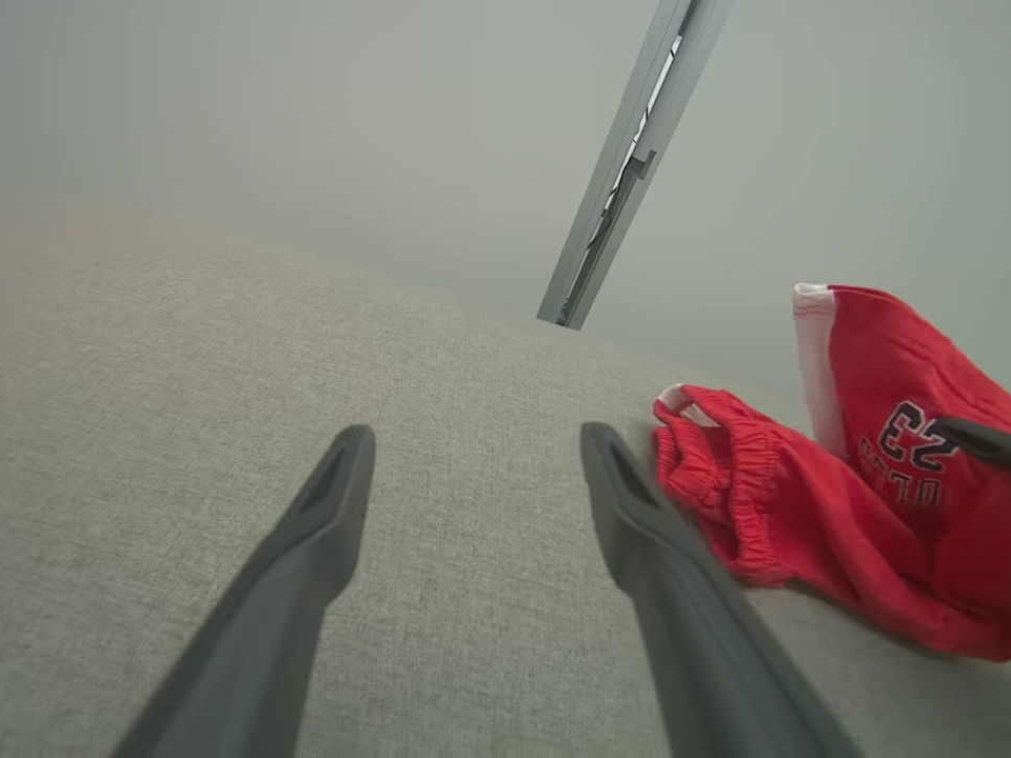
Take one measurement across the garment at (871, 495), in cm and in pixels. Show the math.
Physical span: about 14.5 cm
Opposite edges: (834, 602), (931, 324)
Span in pixels = sqrt((931 - 834)^2 + (602 - 324)^2) = 294 px
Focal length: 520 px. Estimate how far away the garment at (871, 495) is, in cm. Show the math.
Depth = focal length * physical span / span in pixels = 520 * 14.5 / 294 = 25.6 cm
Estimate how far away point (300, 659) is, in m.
0.07
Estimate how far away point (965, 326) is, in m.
0.71
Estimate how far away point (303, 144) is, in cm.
66.6
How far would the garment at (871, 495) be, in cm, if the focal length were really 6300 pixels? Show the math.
Depth = focal length * physical span / span in pixels = 6300 * 14.5 / 294 = 310.7 cm
